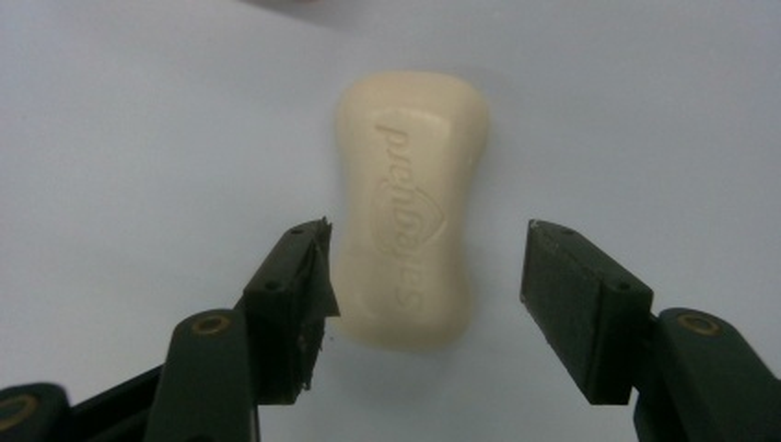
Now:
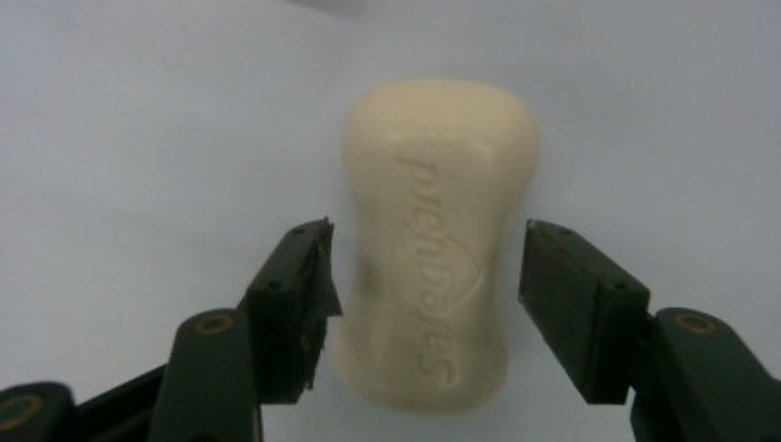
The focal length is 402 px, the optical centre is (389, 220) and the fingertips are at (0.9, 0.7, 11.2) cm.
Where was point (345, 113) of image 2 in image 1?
[334, 104]
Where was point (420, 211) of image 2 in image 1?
[394, 168]
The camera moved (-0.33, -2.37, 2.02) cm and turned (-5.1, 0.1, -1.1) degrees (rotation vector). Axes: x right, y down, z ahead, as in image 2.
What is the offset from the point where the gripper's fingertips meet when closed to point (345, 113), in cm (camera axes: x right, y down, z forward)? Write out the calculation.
In image 1: (334, 104)
Lens distortion: small
Without the rotation = (334, 104) rotated by (5.1, -0.1, 1.1) degrees = (334, 63)
Parallax in y = 63 - 113 = -50 px
Pixels from centre = 63 - 220 = -157 px
Depth = (focal length * move down - pixels from centre * move ahead) / parallax = (402 * (-2.37) - (-157) * 2.02) / (-50) = (-952.74 - (-317.14)) / (-50) = -635.6 / (-50) = 12.7 cm
Right of the camera = (x - centre x) * depth / focal length = (345 - 389) * 12.7 / 402 = -1.4 cm
Down from the camera = (y - centre y) * depth / focal length = (113 - 220) * 12.7 / 402 = -3.4 cm
Offset = (right, down, depth) - fingertips = (-1.4, -3.4, 12.7) - (0.9, 0.7, 11.2) = (-2.3, -4.1, 1.5) cm
Between the fingers? no
